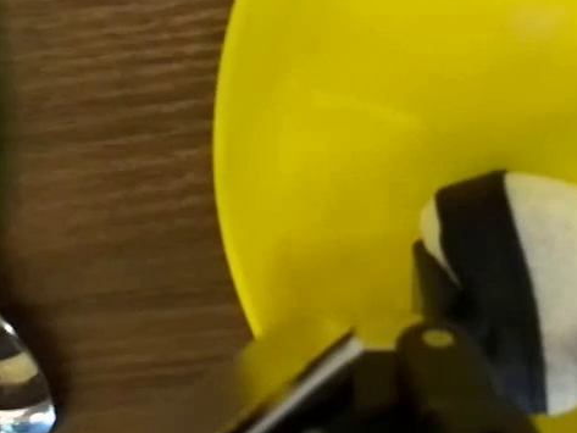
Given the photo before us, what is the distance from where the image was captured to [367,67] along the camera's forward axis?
178 millimetres

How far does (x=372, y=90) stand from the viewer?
0.180m

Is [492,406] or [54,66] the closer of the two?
[492,406]

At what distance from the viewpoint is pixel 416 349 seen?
0.417 feet

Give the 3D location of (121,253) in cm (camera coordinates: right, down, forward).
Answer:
(-3.7, 0.8, 20.5)

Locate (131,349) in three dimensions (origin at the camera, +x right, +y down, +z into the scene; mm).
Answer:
(-36, 31, 212)

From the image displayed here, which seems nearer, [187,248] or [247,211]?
[247,211]

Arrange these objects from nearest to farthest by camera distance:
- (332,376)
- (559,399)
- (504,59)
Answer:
(332,376) < (559,399) < (504,59)

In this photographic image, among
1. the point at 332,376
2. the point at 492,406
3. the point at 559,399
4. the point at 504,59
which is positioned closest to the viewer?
the point at 492,406

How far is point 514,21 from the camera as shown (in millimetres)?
171

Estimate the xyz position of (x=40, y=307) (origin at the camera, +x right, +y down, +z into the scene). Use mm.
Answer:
(-56, 21, 211)

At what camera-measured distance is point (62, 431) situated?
0.724 ft

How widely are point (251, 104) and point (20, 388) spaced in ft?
0.288

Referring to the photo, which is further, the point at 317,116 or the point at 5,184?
the point at 5,184

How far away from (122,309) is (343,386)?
0.095 m

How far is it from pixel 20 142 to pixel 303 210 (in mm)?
64

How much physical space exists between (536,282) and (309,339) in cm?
4.4

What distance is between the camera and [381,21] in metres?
0.175

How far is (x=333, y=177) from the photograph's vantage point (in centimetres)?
18.6

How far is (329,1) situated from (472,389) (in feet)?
0.293

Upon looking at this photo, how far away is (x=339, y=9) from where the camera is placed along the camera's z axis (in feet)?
0.570

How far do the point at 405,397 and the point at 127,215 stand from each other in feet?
0.327

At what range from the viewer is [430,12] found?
17.3 cm
